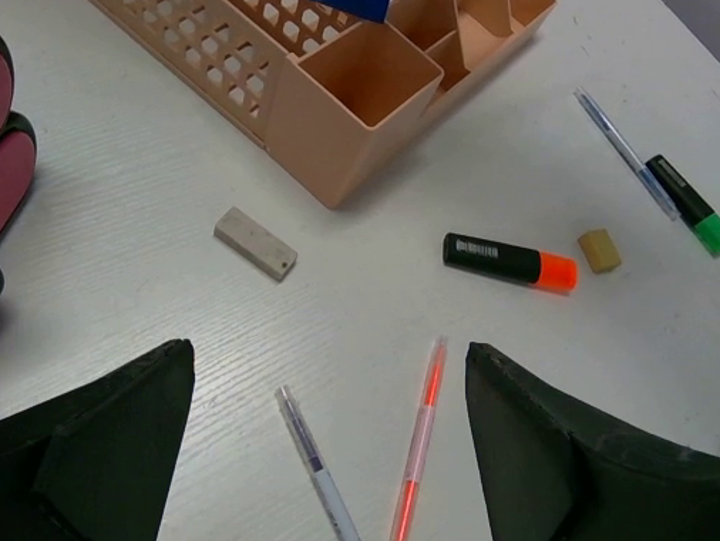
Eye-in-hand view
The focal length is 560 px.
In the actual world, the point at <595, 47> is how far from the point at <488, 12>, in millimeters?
159
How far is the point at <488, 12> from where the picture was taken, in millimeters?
512
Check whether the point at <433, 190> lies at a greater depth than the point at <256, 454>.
yes
